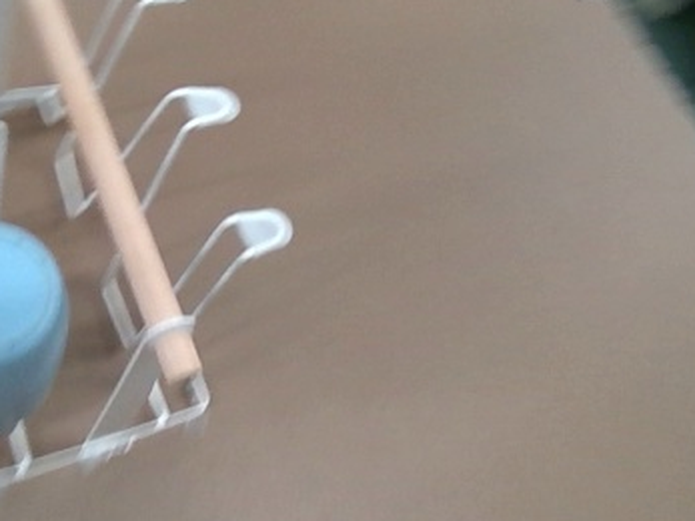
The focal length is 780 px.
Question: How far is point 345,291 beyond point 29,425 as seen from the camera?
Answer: Approx. 129 mm.

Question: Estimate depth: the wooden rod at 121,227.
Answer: Approx. 283 mm.

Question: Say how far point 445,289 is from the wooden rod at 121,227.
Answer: Approx. 324 mm.

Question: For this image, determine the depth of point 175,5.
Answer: Approx. 578 mm.

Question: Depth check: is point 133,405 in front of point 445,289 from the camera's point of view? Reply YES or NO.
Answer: YES.

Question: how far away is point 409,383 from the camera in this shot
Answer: Approx. 518 mm.

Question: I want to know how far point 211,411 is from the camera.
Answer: Approx. 449 mm.

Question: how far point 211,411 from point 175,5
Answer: Approx. 314 mm.

